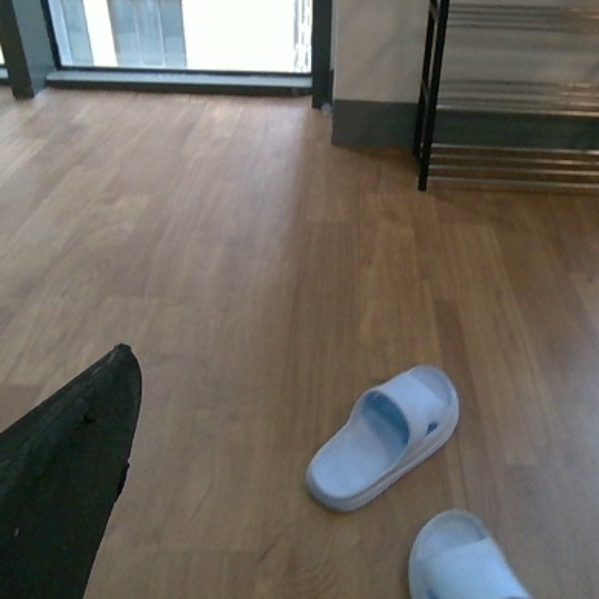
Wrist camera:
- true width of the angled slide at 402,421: 9 centimeters.
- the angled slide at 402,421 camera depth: 69 centimeters.
